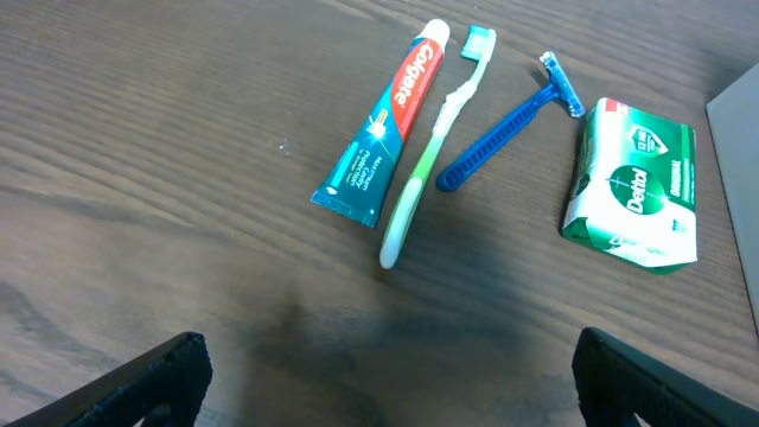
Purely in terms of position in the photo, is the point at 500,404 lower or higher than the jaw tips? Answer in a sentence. In the photo, the point at 500,404 appears lower than the jaw tips.
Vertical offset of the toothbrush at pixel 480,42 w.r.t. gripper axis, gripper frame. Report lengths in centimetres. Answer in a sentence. The toothbrush at pixel 480,42 is 6.3cm up.
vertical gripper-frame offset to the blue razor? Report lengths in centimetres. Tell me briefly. Roughly 3.7cm up.
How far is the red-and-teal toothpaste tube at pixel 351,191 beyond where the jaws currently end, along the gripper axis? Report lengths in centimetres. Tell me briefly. 10.9cm ahead.
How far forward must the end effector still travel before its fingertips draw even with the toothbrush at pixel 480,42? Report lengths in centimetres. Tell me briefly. Estimated 21.1cm.
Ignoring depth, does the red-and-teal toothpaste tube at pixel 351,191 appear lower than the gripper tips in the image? No.
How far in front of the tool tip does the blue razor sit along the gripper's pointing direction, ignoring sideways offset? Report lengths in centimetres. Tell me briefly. The blue razor: 17.6cm.
